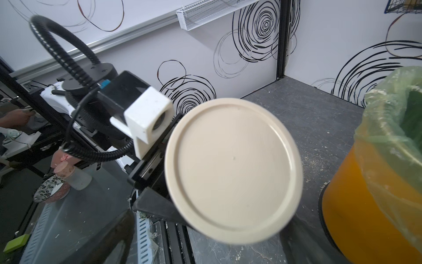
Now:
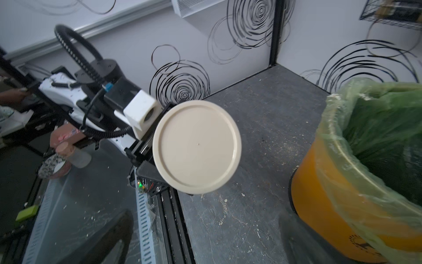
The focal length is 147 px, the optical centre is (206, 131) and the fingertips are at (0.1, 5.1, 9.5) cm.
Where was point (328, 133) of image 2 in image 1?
[383, 135]
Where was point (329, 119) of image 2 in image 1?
[379, 117]
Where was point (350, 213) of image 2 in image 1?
out of view
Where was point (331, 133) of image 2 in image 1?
[389, 134]
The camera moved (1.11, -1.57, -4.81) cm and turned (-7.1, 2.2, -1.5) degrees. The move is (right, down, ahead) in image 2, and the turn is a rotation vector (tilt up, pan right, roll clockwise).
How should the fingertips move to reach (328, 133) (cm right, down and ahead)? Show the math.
In image 1: (383, 135)
Lens distortion: small
With the camera's turn undone = (383, 135) rotated by (7.1, -2.2, 1.5) degrees = (370, 121)
Shift in x = 370 - 328 = 42 px
Pixels from centre = 370 - 206 = 164 px
Depth = (focal length × move right - pixels from centre × move ahead) / shift = (147 × 1.11 - 164 × (-4.81)) / 42 = (163.17 - (-788.84)) / 42 = 952.01 / 42 = 22.7 cm
Right of the camera = (x - centre x) × depth / focal length = (328 - 206) × 22.7 / 147 = 18.8 cm
Down from the camera = (y - centre y) × depth / focal length = (133 - 131) × 22.7 / 147 = 0.3 cm
Offset = (right, down, depth) - fingertips = (18.8, 0.3, 22.7) - (0.1, 5.1, 9.5) = (18.7, -4.8, 13.2) cm
Between the fingers? no
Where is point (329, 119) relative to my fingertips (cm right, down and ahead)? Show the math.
In image 1: (379, 117)
Lens distortion: small
With the camera's turn undone = (379, 117) rotated by (7.1, -2.2, 1.5) degrees = (369, 104)
Shift in x = 369 - 329 = 40 px
Pixels from centre = 369 - 206 = 163 px
Depth = (focal length × move right - pixels from centre × move ahead) / shift = (147 × 1.11 - 163 × (-4.81)) / 40 = (163.17 - (-784.03)) / 40 = 947.2 / 40 = 23.7 cm
Right of the camera = (x - centre x) × depth / focal length = (329 - 206) × 23.7 / 147 = 19.8 cm
Down from the camera = (y - centre y) × depth / focal length = (119 - 131) × 23.7 / 147 = -1.9 cm
Offset = (right, down, depth) - fingertips = (19.8, -1.9, 23.7) - (0.1, 5.1, 9.5) = (19.7, -7.0, 14.2) cm
Between the fingers? no
